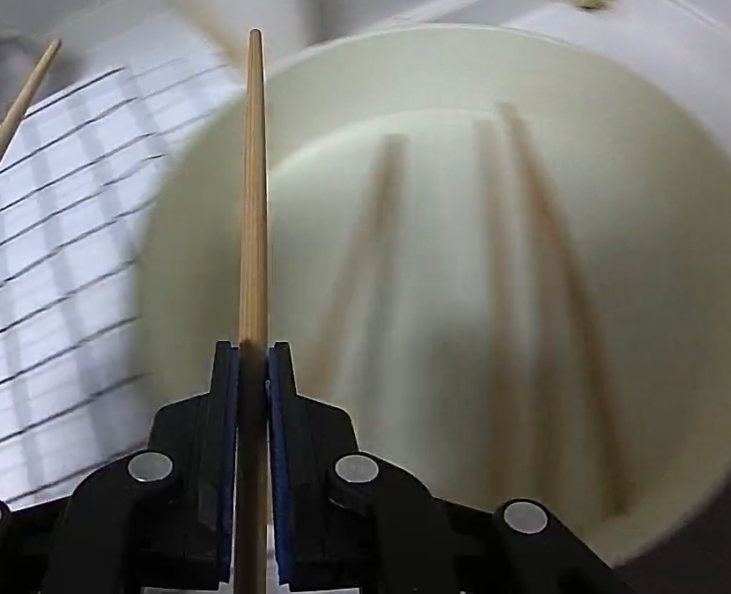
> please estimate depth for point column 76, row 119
approx. 37.7 cm
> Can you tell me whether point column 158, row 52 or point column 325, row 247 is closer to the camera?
point column 325, row 247
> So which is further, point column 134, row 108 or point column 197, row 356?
point column 134, row 108
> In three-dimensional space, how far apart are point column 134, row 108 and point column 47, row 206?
approx. 10.6 cm
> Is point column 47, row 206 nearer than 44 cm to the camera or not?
yes
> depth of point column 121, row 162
approx. 36.4 cm
